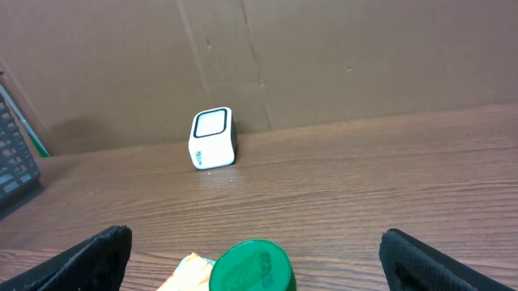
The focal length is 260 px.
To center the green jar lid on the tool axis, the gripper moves 0.3cm to the left and 10.1cm down.
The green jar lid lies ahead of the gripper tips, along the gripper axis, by 7.4cm.
